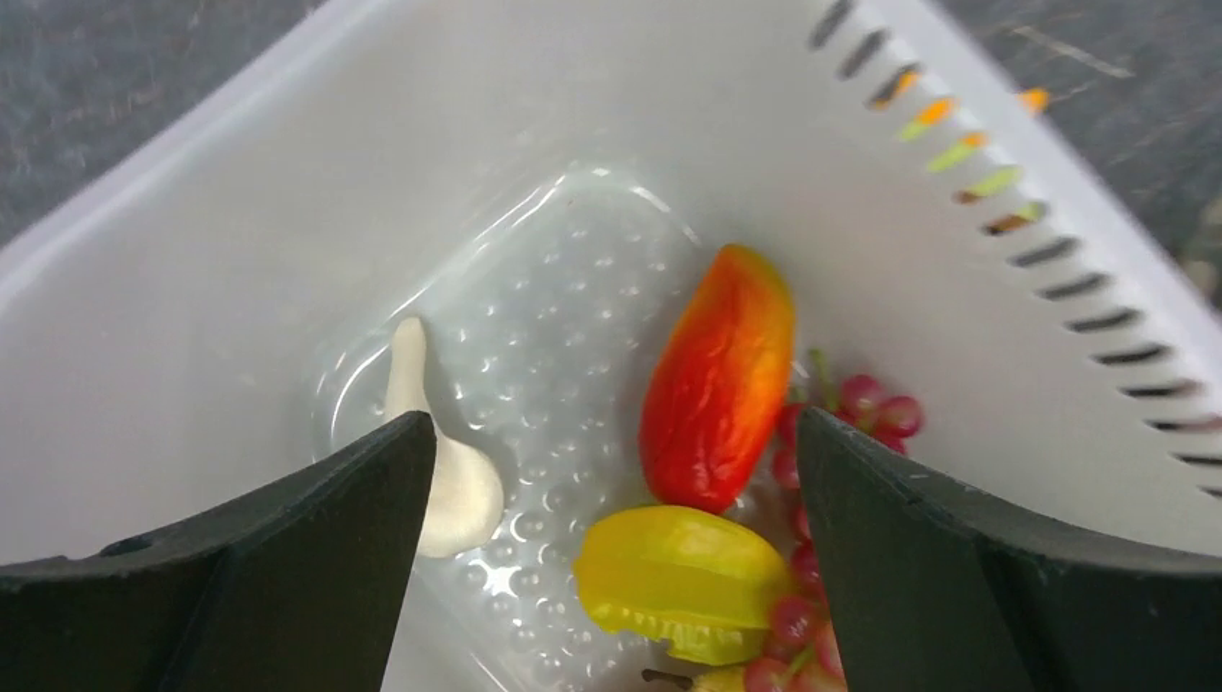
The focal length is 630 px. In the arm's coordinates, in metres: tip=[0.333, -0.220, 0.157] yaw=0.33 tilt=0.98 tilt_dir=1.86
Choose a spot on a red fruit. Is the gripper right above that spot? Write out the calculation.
Red fruit: pixel (901, 417)
Going straight down, the gripper lands at: (601, 416)
Offset right in the picture ≈ 0.125 m
Offset up in the picture ≈ -0.002 m
Picture right, in the arm's axes = (cos(yaw), sin(yaw)) = (cos(0.33), sin(0.33)) = (0.946, 0.324)
Picture up, in the arm's axes = (-sin(yaw), cos(yaw)) = (-0.324, 0.946)
Move = offset right × picture right + offset up × picture up = 0.125 × (0.946, 0.324) + (-0.002) × (-0.324, 0.946) = (0.119, 0.039) m
Target = tip + move = (0.333, -0.220) + (0.119, 0.039) = (0.452, -0.181) m
Length of the move = √(0.119² + 0.039²) = 0.125 m
Lined up (within 0.02 m)? 0.125 ≥ 0.02, so no
